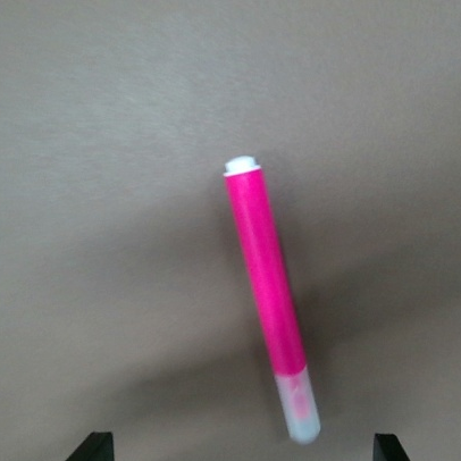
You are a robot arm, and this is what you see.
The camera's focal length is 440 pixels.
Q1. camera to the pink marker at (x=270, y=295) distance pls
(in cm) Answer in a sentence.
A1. The pink marker at (x=270, y=295) appears at a camera distance of 17.8 centimetres.

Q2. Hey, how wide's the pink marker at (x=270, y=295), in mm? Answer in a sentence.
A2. The physical width of the pink marker at (x=270, y=295) comes out to 15 millimetres.

